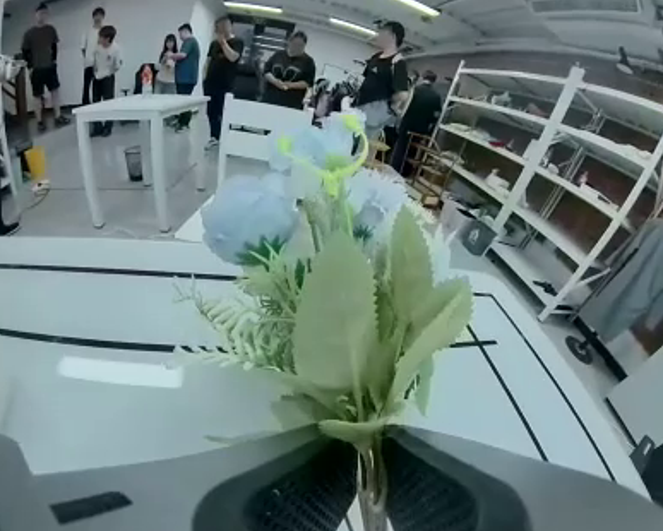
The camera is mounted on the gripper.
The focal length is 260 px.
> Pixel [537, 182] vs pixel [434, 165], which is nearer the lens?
Pixel [537, 182] is nearer the lens.
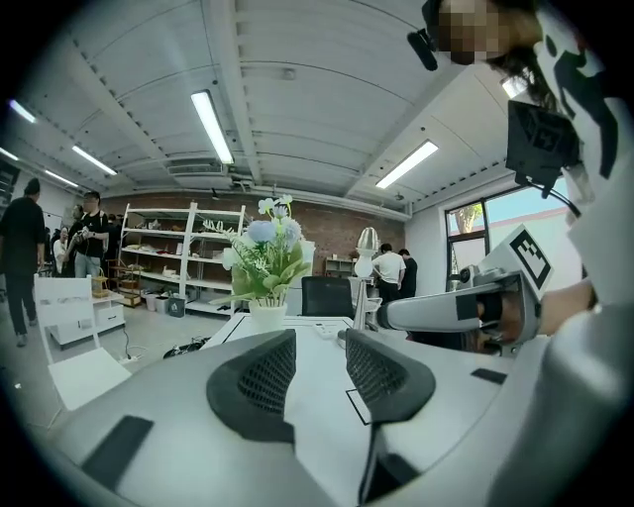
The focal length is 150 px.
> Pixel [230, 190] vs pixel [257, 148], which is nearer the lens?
Pixel [257, 148] is nearer the lens.
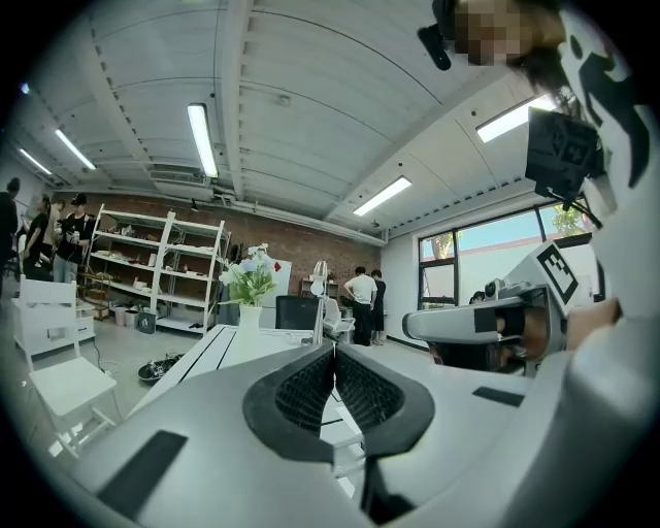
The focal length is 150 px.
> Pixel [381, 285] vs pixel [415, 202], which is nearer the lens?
Pixel [415, 202] is nearer the lens.
